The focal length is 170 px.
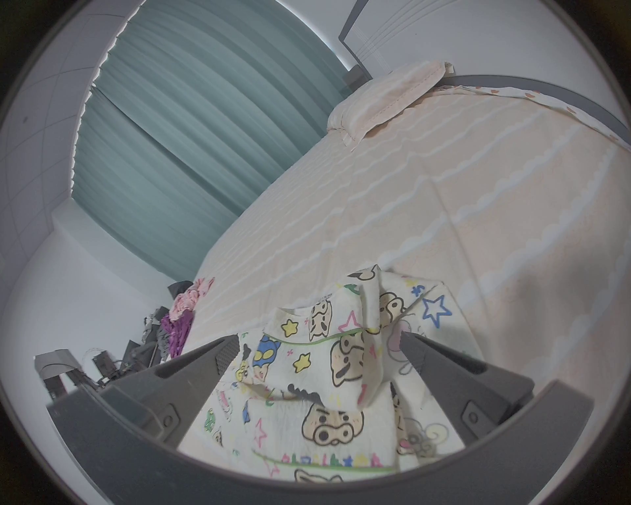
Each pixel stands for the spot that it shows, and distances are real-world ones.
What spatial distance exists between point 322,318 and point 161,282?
9.784ft

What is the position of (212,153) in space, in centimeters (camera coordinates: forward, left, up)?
(120.3, 88.7, 85.2)

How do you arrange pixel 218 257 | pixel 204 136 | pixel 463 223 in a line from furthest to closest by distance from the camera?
pixel 204 136 > pixel 218 257 > pixel 463 223

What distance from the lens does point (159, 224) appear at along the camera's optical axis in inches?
60.21

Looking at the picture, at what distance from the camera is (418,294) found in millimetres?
127

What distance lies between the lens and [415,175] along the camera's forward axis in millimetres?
220

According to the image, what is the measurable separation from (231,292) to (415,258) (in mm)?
463

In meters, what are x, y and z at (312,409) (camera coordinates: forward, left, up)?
(0.117, 0.002, -0.137)

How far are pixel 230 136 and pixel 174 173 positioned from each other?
0.682 metres

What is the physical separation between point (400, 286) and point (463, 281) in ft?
0.182

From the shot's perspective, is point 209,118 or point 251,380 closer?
point 251,380

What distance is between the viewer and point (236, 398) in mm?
179

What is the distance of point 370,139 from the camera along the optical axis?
0.403 meters

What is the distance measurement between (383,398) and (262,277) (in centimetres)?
32.6

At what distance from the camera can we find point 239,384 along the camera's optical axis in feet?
0.617

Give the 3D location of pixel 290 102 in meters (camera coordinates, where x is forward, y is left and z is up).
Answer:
(1.036, 0.191, 1.151)

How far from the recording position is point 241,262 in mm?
542

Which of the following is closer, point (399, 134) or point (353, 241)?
point (353, 241)

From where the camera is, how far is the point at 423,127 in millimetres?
281

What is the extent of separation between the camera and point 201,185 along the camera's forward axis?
4.491 feet

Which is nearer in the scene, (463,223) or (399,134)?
(463,223)

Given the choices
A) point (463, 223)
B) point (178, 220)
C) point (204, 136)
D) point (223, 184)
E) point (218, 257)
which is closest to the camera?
point (463, 223)

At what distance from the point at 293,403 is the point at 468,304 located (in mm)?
179
